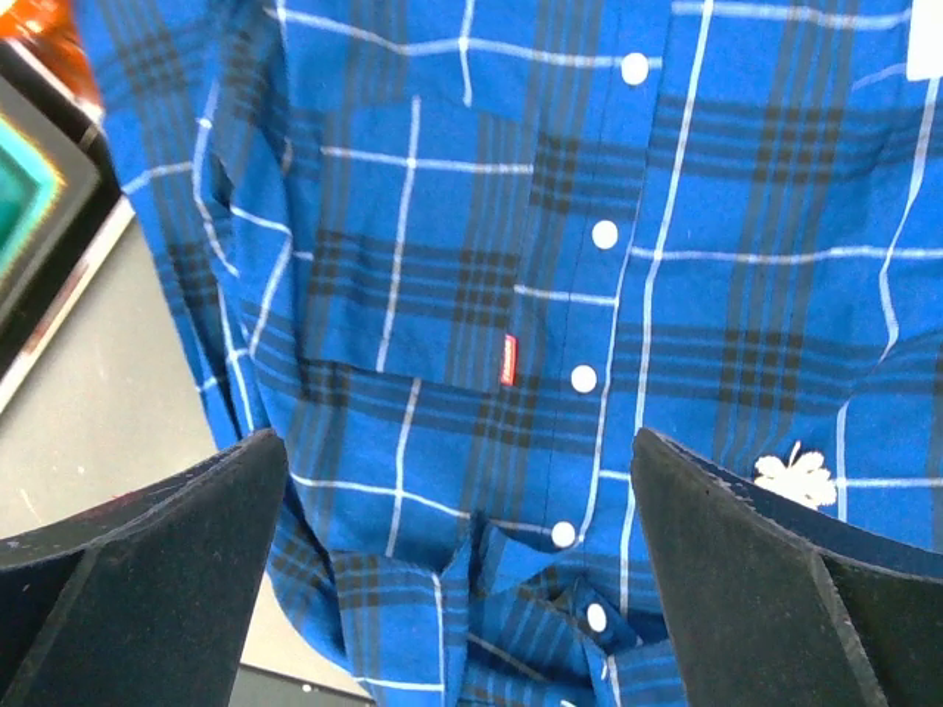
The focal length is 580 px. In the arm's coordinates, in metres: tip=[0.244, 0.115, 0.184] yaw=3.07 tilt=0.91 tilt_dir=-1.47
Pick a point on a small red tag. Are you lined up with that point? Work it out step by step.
Small red tag: pixel (509, 367)
Where the gripper would land if it went straight down: (528, 400)
Gap right in the image ~ -0.010 m
Gap up in the image ~ 0.017 m
Image right, in the arm's axes = (cos(yaw), sin(yaw)) = (cos(3.07), sin(3.07)) = (-0.997, 0.072)
Image up, in the arm's axes = (-sin(yaw), cos(yaw)) = (-0.072, -0.997)
Move = gap right * image right + gap up * image up = -0.010 * (-0.997, 0.072) + 0.017 * (-0.072, -0.997) = (0.009, -0.018) m
New position = tip + move = (0.244, 0.115) + (0.009, -0.018) = (0.253, 0.097) m
Length of the move = sqrt(0.009**2 + (-0.018)**2) = 0.02012 m
Lined up (within 0.02 m)? 0.02012 >= 0.02, so no
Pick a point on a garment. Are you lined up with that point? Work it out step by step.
Garment: pixel (679, 198)
Where the gripper would land if it went straight down: (528, 400)
Gap right in the image ~ 0.078 m
Gap up in the image ~ 0.105 m
Image right, in the arm's axes = (cos(yaw), sin(yaw)) = (cos(3.07), sin(3.07)) = (-0.997, 0.072)
Image up, in the arm's axes = (-sin(yaw), cos(yaw)) = (-0.072, -0.997)
Move = gap right * image right + gap up * image up = 0.078 * (-0.997, 0.072) + 0.105 * (-0.072, -0.997) = (-0.085, -0.099) m
New position = tip + move = (0.244, 0.115) + (-0.085, -0.099) = (0.159, 0.016) m
Length of the move = sqrt((-0.085)**2 + (-0.099)**2) = 0.130 m
Lined up (within 0.02 m)? 0.130 >= 0.02, so no
